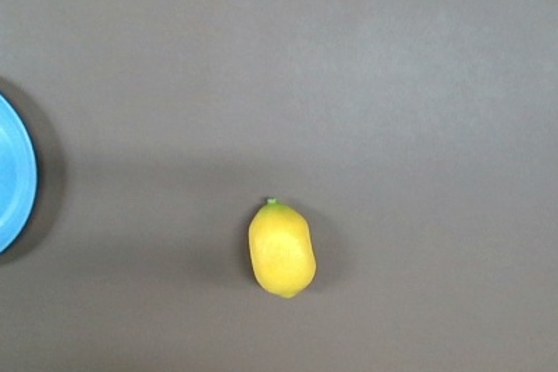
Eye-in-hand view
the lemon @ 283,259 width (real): 2.1 inches
